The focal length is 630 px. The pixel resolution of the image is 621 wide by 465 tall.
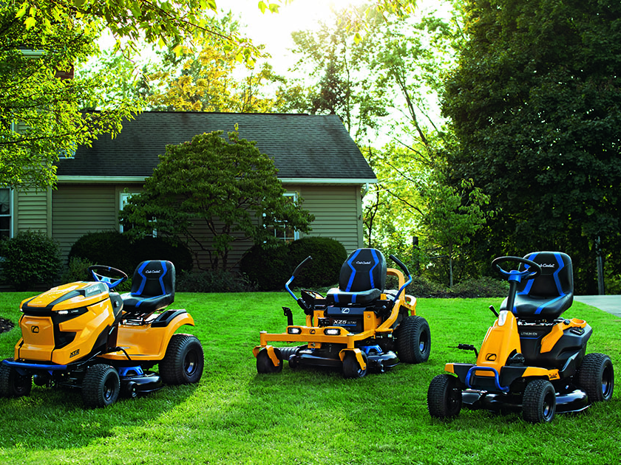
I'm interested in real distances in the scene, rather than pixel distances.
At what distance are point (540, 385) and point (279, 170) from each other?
13.3m

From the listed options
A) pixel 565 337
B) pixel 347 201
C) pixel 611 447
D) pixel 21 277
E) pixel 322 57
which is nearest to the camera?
pixel 611 447

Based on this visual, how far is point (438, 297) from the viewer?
578 inches

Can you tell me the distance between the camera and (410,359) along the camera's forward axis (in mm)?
7169

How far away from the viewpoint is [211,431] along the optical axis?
4.71 metres

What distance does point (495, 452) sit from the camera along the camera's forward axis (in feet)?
13.6

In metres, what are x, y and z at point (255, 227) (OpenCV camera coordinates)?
(-1.35, -0.12, 15.28)

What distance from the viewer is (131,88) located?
3023 centimetres

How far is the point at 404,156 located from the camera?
3172cm

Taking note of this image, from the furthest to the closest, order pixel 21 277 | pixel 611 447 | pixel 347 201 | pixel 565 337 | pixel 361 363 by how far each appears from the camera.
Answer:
1. pixel 347 201
2. pixel 21 277
3. pixel 361 363
4. pixel 565 337
5. pixel 611 447

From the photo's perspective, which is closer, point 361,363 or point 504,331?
point 504,331

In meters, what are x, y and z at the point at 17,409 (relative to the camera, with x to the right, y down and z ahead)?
(-2.48, 1.50, 5.28)

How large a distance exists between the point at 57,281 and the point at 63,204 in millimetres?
2113

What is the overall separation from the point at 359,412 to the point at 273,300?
25.1 feet

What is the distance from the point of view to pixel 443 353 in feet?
25.9

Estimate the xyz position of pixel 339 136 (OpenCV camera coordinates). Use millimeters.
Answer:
(928, -3048, 19968)

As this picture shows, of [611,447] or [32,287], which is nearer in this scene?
[611,447]

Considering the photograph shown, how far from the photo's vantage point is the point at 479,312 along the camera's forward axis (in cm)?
1144

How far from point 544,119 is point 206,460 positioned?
57.8 feet

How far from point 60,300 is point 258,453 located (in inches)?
86.2

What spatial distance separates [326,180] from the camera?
17.4 metres

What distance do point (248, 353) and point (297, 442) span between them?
3.44 m

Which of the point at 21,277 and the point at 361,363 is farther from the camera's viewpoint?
the point at 21,277
